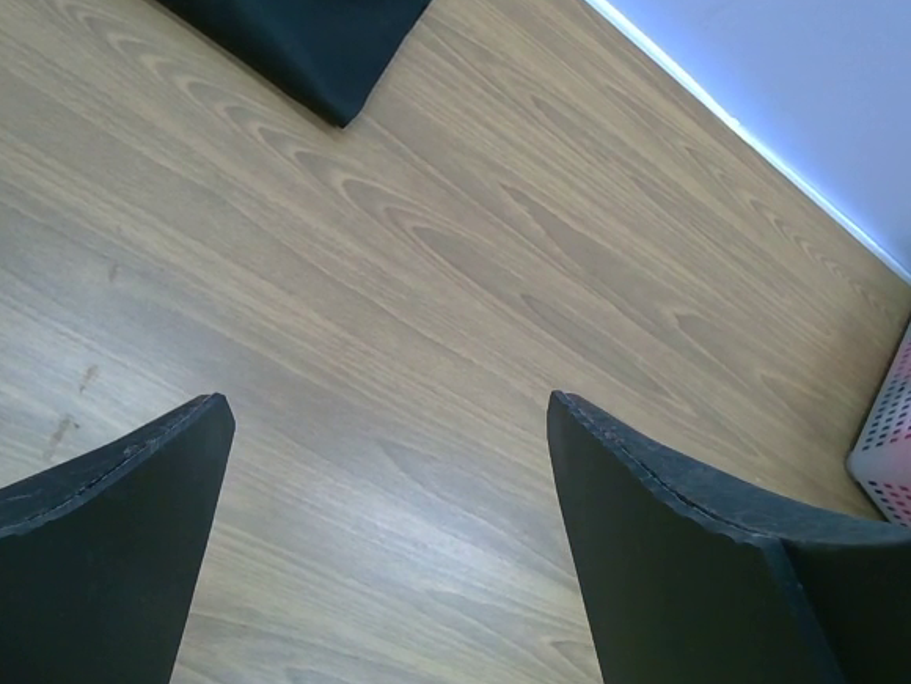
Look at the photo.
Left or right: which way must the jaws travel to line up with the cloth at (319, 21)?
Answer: Left
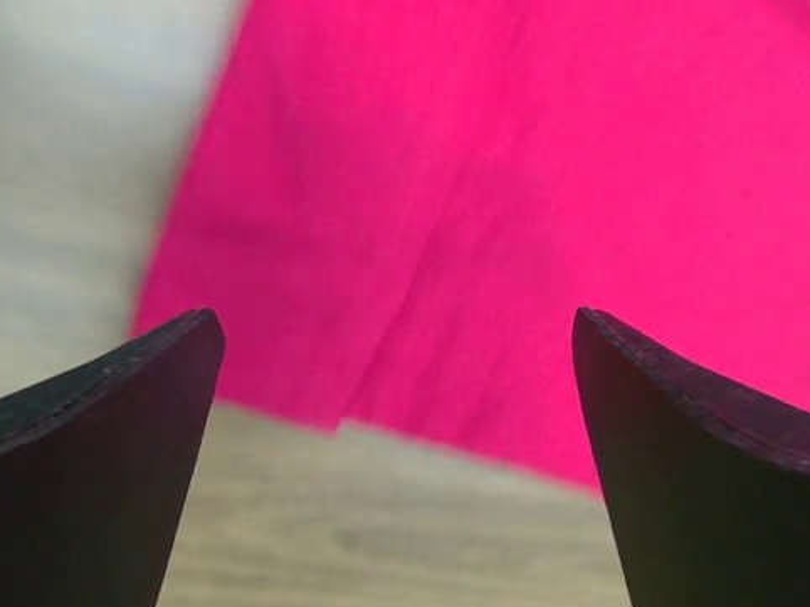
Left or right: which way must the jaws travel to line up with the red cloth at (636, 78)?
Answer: Right
